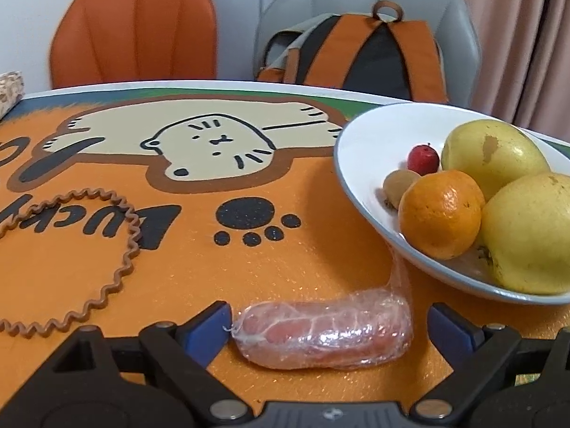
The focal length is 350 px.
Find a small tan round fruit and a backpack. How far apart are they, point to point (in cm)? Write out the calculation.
Small tan round fruit: pixel (399, 176), depth ≈ 20.8 cm
Backpack: pixel (359, 52), depth ≈ 58.3 cm
Difference across the image ≈ 28.1 cm
Depth difference = 58.3 - 20.8 = 37.5 cm
Total distance = √(difference across the image² + depth difference²) = √(28.1² + 37.5²) = 46.9 cm
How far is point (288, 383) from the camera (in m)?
0.138
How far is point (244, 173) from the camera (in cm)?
24.8
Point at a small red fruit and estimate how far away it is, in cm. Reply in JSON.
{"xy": [422, 159], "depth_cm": 24.2}
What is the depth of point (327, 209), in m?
0.226
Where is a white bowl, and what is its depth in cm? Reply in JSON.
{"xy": [372, 146], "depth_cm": 23.7}
